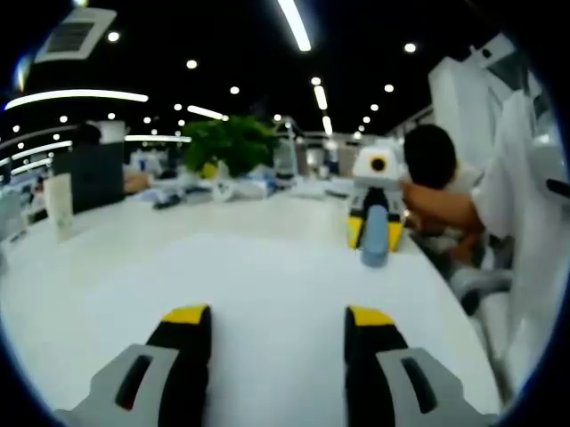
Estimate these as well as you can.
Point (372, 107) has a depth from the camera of 4051mm.
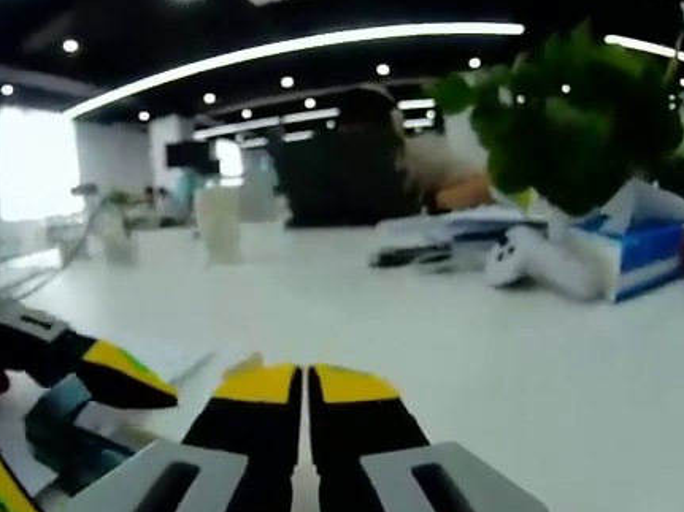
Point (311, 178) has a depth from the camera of 801mm.
